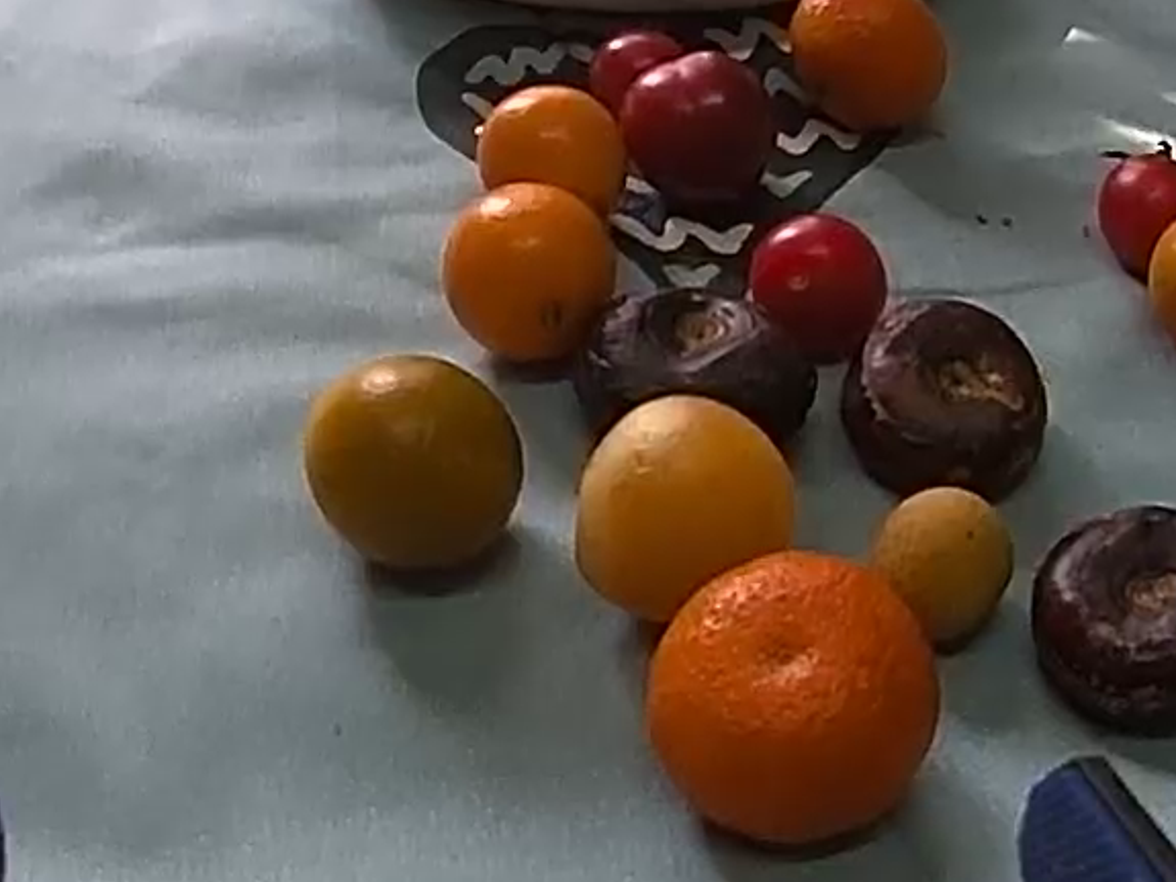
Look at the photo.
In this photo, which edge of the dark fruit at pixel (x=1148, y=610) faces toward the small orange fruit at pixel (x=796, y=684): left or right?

left

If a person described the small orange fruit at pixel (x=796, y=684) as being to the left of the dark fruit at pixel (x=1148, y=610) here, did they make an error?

no

